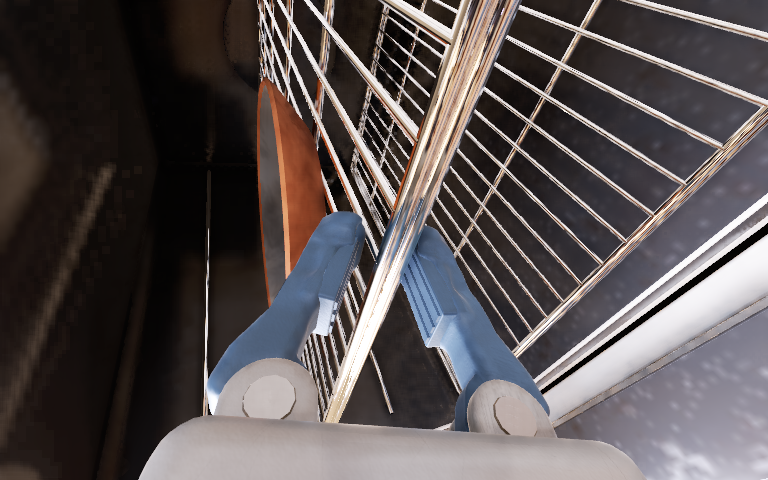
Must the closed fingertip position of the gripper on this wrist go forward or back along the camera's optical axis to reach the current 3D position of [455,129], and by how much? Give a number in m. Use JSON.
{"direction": "back", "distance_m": 0.046}

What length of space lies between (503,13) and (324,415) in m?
0.225

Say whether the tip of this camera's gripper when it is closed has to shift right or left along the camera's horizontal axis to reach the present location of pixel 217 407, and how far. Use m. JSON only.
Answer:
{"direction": "left", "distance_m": 0.028}

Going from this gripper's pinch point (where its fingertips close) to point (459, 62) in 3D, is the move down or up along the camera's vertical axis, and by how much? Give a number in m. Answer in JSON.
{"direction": "up", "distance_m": 0.037}

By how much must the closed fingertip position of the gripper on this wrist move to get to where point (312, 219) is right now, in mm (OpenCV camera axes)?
(-32, -11, 30)

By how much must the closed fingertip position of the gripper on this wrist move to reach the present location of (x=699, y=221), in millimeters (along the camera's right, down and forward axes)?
(215, -14, 95)

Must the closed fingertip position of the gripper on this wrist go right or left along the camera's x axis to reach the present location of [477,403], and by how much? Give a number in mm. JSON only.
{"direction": "right", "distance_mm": 21}

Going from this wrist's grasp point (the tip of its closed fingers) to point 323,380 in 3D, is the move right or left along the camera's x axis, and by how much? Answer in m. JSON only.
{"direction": "left", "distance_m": 0.037}

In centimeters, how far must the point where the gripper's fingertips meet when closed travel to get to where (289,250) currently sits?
4.1

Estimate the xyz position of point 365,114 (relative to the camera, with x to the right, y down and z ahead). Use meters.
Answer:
(-0.034, -0.229, 0.590)

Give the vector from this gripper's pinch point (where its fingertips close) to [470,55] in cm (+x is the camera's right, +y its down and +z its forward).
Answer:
(1.9, -3.8, -5.8)

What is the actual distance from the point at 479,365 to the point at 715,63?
0.877 ft

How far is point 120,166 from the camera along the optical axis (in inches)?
14.74

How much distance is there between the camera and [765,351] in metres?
0.201

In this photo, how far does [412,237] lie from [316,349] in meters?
0.150

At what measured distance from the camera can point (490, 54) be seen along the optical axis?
66mm

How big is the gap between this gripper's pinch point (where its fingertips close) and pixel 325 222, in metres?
0.025

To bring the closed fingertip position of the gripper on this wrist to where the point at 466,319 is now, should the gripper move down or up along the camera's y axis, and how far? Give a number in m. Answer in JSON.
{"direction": "down", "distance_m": 0.021}

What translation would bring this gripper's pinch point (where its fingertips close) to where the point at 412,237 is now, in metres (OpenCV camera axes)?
(0.010, -0.002, -0.023)

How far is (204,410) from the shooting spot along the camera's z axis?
1.041 ft
